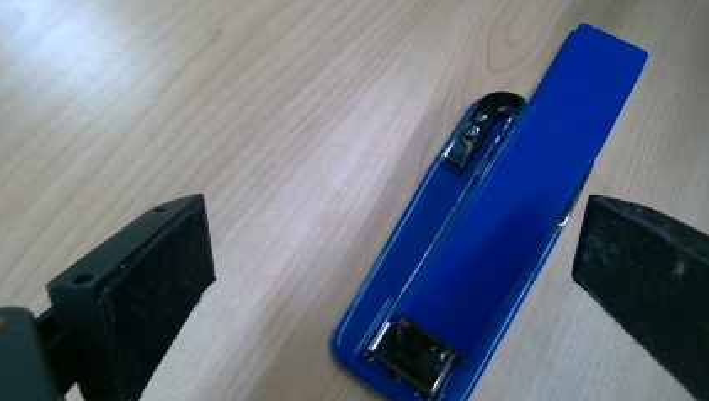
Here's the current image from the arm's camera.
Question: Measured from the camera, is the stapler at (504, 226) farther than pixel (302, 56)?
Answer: no

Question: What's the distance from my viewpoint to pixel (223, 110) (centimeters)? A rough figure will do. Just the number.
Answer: 17

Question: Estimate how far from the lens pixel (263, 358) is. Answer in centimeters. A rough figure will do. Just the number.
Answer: 13

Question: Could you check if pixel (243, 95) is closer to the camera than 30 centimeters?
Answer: yes

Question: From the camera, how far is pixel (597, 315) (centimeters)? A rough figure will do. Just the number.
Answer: 14

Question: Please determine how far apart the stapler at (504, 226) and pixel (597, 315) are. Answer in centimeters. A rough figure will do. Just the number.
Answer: 7

